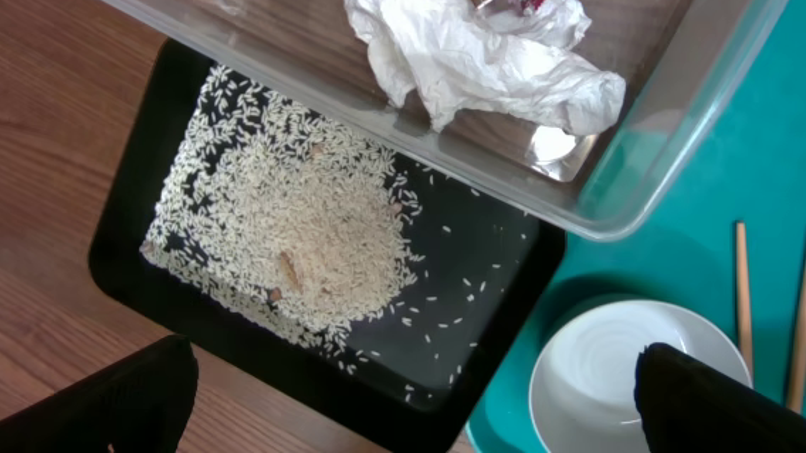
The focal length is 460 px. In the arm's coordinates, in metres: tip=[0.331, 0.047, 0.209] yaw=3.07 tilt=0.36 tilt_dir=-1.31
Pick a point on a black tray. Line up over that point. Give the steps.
Black tray: pixel (419, 425)
Going straight down, the gripper lands at: (457, 211)
Error right in the image: about -0.023 m
Error up in the image: about -0.152 m
Image right, in the arm's axes = (cos(yaw), sin(yaw)) = (cos(3.07), sin(3.07)) = (-0.997, 0.072)
Image up, in the arm's axes = (-sin(yaw), cos(yaw)) = (-0.072, -0.997)
Move = error right * image right + error up * image up = -0.023 * (-0.997, 0.072) + (-0.152) * (-0.072, -0.997) = (0.034, 0.150) m
Target = tip + move = (0.331, 0.047) + (0.034, 0.150) = (0.365, 0.197) m
Length of the move = sqrt(0.034^2 + 0.150^2) = 0.154 m
Lined up already (within 0.02 m)? 0.154 >= 0.02, so no
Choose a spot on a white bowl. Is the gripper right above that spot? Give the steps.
White bowl: pixel (585, 418)
Going straight down, the gripper lands at: (457, 211)
Error right in the image: about 0.090 m
Error up in the image: about -0.138 m
Image right, in the arm's axes = (cos(yaw), sin(yaw)) = (cos(3.07), sin(3.07)) = (-0.997, 0.072)
Image up, in the arm's axes = (-sin(yaw), cos(yaw)) = (-0.072, -0.997)
Move = error right * image right + error up * image up = 0.090 * (-0.997, 0.072) + (-0.138) * (-0.072, -0.997) = (-0.080, 0.144) m
Target = tip + move = (0.331, 0.047) + (-0.080, 0.144) = (0.251, 0.191) m
Length of the move = sqrt((-0.080)^2 + 0.144^2) = 0.165 m
Lined up (within 0.02 m)? 0.165 >= 0.02, so no
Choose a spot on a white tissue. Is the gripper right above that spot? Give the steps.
White tissue: pixel (494, 63)
Going straight down, the gripper lands at: (457, 211)
Error right in the image: about 0.020 m
Error up in the image: about 0.088 m
Image right, in the arm's axes = (cos(yaw), sin(yaw)) = (cos(3.07), sin(3.07)) = (-0.997, 0.072)
Image up, in the arm's axes = (-sin(yaw), cos(yaw)) = (-0.072, -0.997)
Move = error right * image right + error up * image up = 0.020 * (-0.997, 0.072) + 0.088 * (-0.072, -0.997) = (-0.026, -0.086) m
Target = tip + move = (0.331, 0.047) + (-0.026, -0.086) = (0.305, -0.039) m
Length of the move = sqrt((-0.026)^2 + (-0.086)^2) = 0.090 m
Lined up (within 0.02 m)? 0.090 >= 0.02, so no
